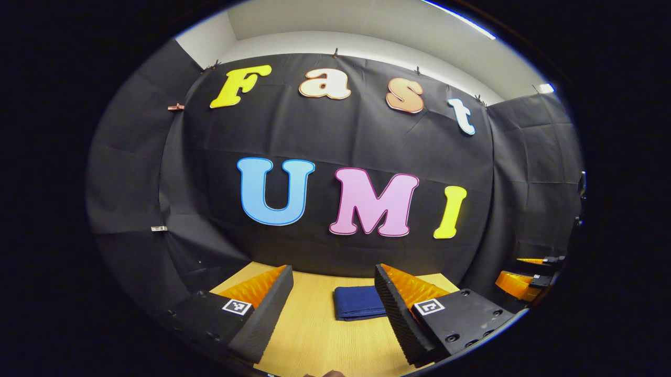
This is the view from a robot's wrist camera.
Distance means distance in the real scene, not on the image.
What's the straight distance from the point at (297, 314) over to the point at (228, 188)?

25.3 inches

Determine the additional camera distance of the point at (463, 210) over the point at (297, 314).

8.3 inches

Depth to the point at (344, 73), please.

22.9 inches

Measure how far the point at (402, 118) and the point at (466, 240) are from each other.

31.1 inches

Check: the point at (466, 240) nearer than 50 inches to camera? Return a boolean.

true

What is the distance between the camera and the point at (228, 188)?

24.7 inches

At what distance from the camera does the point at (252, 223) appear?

25.9 inches

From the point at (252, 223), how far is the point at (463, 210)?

39.7 inches

